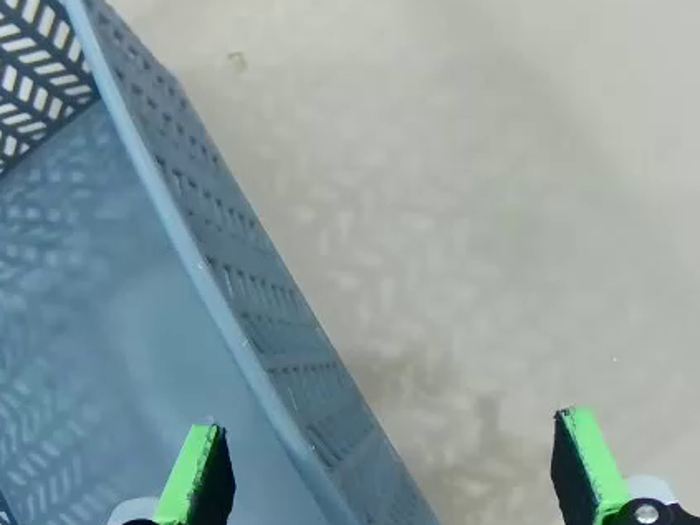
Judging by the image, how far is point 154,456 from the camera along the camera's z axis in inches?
10.23

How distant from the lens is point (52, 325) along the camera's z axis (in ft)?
0.908

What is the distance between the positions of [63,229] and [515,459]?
0.786ft

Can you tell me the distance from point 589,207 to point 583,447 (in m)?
0.155

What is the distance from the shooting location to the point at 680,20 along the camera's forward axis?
0.241 metres

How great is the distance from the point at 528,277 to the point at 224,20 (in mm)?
194

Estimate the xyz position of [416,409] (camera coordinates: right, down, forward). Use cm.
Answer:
(2.8, 6.2, 24.6)

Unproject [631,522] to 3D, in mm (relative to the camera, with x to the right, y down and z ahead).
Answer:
(45, 43, 84)

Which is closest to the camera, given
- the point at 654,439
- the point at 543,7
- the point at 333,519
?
the point at 333,519

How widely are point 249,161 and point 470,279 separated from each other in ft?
0.374

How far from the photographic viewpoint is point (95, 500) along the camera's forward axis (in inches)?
10.37

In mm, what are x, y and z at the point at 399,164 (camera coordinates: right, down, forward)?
(22, -43, 259)

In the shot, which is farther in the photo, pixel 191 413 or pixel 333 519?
pixel 191 413

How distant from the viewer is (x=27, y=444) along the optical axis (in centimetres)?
27.4

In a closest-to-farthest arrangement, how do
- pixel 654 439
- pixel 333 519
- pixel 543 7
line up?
pixel 333 519
pixel 654 439
pixel 543 7

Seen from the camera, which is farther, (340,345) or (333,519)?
(340,345)

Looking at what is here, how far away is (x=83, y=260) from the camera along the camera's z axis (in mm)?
277

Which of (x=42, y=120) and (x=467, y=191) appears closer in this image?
(x=467, y=191)

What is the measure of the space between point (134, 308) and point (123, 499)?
93mm

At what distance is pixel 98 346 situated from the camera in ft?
0.888

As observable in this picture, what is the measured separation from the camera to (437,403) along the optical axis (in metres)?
0.245

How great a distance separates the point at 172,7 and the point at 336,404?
227 mm

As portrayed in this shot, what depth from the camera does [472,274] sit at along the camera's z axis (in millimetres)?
248
